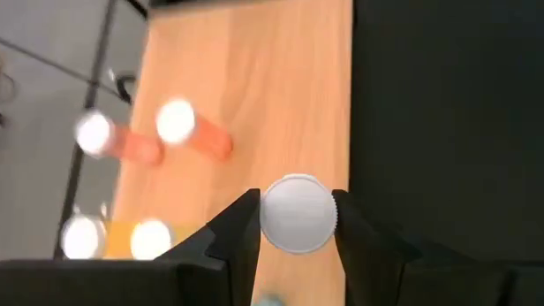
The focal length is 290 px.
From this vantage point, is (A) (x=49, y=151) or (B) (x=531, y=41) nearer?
(B) (x=531, y=41)

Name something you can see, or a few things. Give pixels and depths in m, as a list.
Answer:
- white cap (298, 214): 0.095 m

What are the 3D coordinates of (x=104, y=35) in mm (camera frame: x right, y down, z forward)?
(-975, -682, 1651)

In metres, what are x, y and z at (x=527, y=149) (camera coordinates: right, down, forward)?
(0.189, -0.002, 0.210)

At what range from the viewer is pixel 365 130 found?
0.810 ft

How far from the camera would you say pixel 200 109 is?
24.9 centimetres

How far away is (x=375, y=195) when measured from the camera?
23.1cm

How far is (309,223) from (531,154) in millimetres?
213

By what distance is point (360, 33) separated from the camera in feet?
0.888

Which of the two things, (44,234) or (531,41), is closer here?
(531,41)

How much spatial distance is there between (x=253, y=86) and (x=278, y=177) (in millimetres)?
81

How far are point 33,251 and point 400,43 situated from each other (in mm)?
1852

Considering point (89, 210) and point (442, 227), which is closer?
point (442, 227)

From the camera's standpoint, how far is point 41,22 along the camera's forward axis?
184.5cm

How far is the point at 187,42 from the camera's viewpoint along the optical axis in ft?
0.890

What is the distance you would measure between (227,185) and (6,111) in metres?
2.220

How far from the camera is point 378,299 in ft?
0.232

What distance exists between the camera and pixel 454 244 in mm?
208
